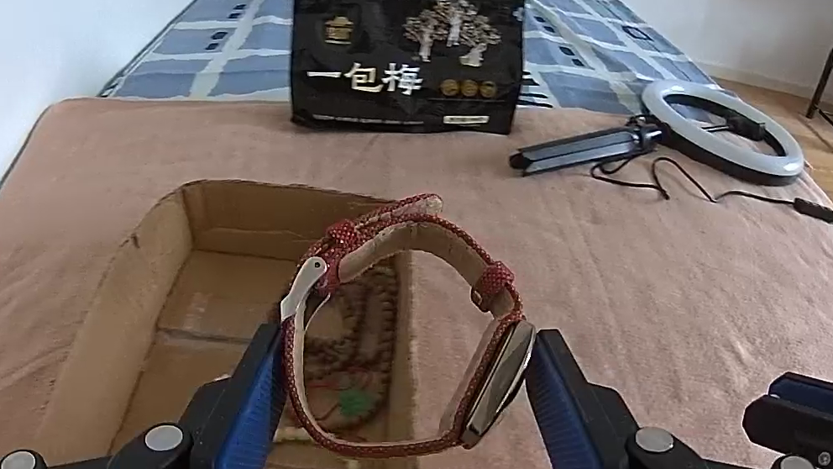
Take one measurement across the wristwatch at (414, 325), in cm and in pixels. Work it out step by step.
True span ≈ 5.4 cm
Opposite edges: (283, 346), (521, 309)
Span in pixels = √((521 − 283)² + (346 − 309)²) = 241 px
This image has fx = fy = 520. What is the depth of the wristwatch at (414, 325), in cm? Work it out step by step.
Distance from the camera = focal length × true span ÷ span in pixels = 520 × 5.4 ÷ 241 = 11.7 cm
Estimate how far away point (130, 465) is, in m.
0.067
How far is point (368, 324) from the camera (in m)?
0.328
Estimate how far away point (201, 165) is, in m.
0.462
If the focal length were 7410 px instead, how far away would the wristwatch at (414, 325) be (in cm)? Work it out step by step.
Distance from the camera = focal length × true span ÷ span in pixels = 7410 × 5.4 ÷ 241 = 166.0 cm
